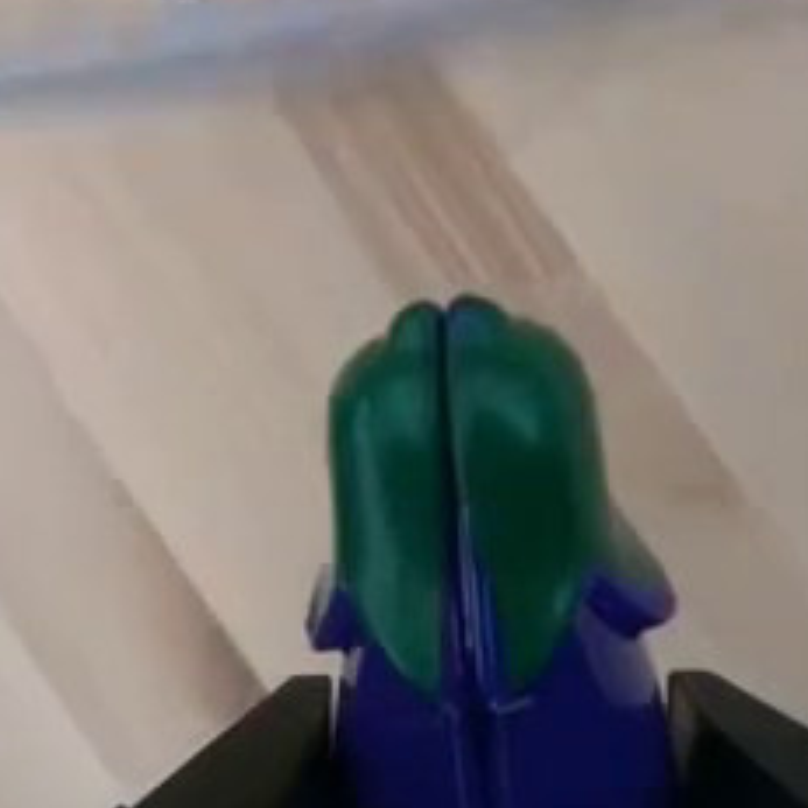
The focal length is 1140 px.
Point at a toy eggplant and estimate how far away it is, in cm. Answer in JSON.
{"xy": [491, 592], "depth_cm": 8.2}
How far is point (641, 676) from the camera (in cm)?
8.8
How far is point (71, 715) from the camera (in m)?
0.233
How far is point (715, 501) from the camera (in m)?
0.165
